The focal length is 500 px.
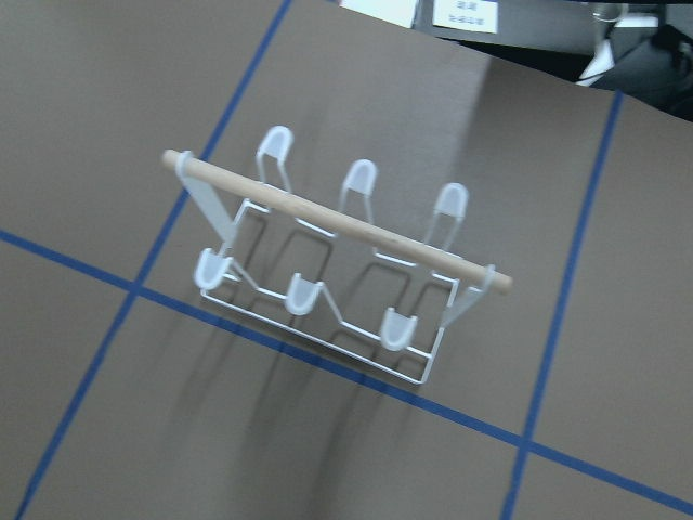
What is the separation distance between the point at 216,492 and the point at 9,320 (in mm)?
262

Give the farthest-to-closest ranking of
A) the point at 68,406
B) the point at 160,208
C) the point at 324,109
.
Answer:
the point at 324,109
the point at 160,208
the point at 68,406

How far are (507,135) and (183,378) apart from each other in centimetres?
42.2

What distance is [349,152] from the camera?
1.785ft

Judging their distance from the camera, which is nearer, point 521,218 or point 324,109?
point 521,218

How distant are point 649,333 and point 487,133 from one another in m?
0.262

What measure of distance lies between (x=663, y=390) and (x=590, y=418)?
7.8 cm

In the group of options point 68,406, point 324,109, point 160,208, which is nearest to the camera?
point 68,406

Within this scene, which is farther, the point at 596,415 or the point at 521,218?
the point at 521,218

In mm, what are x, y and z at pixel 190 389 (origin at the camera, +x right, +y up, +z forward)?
(-148, -123, 470)

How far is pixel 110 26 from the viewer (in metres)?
0.586

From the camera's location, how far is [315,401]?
0.469 metres

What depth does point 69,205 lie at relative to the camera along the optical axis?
52.2 cm

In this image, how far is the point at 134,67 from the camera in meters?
0.571

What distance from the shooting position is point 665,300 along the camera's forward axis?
1.645ft

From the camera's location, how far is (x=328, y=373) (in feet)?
1.563

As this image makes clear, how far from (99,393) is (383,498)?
280 millimetres

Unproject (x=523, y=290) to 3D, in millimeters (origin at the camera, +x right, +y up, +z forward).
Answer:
(176, -33, 502)

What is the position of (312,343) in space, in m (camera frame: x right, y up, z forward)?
(-0.034, -0.083, 0.483)

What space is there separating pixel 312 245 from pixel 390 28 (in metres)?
0.283

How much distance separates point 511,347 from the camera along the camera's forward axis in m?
0.486

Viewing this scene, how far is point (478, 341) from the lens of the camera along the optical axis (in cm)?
48.7

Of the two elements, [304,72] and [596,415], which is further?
[304,72]
